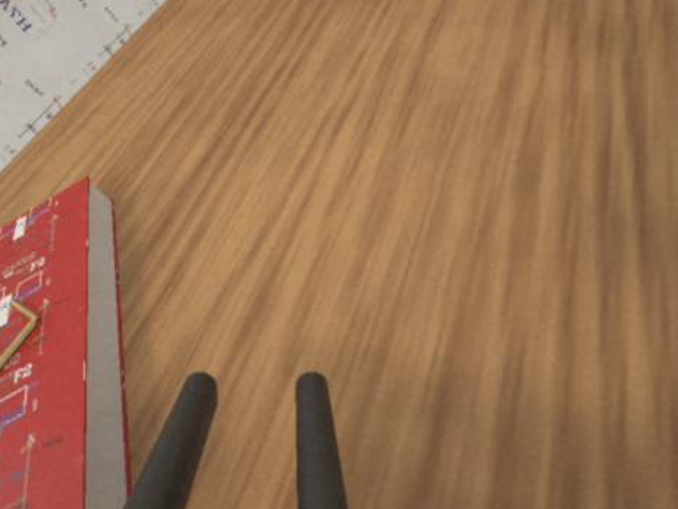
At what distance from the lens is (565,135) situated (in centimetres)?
15.9

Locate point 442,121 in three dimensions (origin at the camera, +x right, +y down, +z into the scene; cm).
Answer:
(4.6, -6.2, 18.2)

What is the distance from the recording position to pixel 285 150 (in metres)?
0.202

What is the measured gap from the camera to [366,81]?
8.55 inches

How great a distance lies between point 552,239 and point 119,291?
18.8 centimetres

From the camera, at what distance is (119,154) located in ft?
0.827

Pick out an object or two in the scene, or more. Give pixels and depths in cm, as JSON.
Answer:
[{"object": "book", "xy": [12, 445], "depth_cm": 11.4}]

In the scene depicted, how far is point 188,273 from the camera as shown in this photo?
0.554 ft

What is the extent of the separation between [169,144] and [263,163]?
8.7 centimetres

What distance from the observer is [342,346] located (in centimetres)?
13.1

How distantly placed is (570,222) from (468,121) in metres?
0.067

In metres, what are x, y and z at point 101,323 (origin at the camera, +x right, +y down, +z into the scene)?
(-0.105, 0.031, 0.150)

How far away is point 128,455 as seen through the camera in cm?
12.5

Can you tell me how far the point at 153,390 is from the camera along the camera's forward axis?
13.8cm
